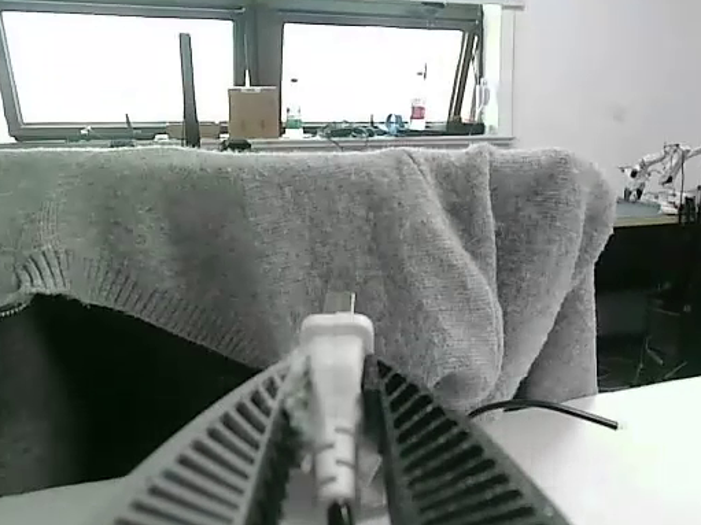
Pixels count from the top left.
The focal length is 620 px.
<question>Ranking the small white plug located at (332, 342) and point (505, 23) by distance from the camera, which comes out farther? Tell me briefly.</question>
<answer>My answer is point (505, 23).</answer>
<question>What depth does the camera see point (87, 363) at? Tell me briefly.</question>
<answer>That's 0.477 m.</answer>
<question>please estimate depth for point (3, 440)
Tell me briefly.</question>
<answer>That's 0.464 m.</answer>
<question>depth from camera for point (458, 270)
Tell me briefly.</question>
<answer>0.381 m or so.</answer>
